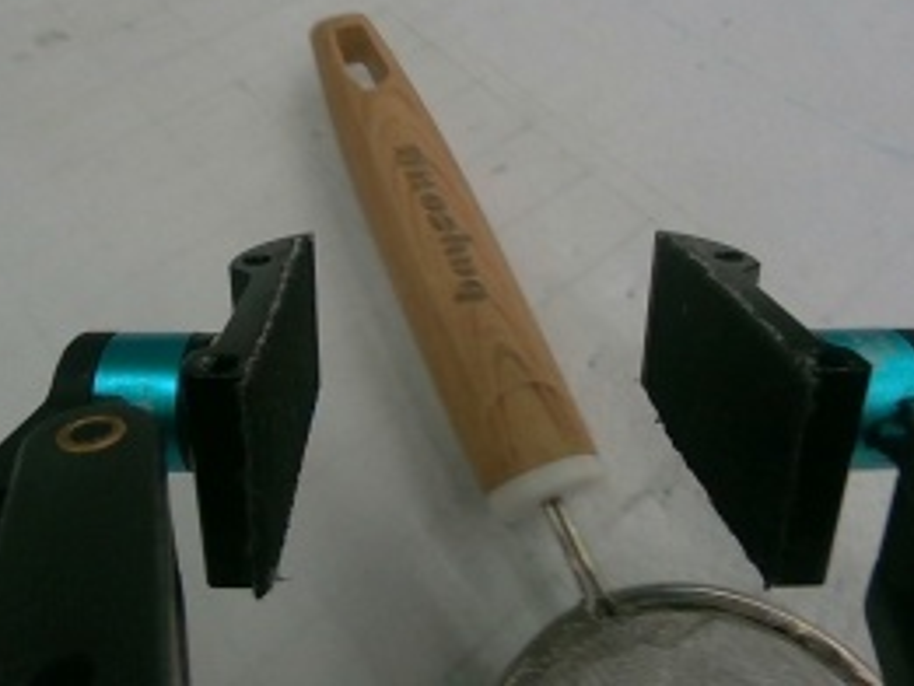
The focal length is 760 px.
- As the image shows it, is the wooden handle left or right of the small strainer? Return JSON.
- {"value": "left"}
- Is the wooden handle farther from the camera than the small strainer? Answer farther if so, closer if not. Return JSON.
- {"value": "farther"}
- For the small strainer to reach the wooden handle, which vertical direction in the image does it need to move? Return JSON.
- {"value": "up"}
- Is the wooden handle narrow enough to fit in the gripper, which opens to 0.9 centimetres? Return JSON.
- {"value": false}
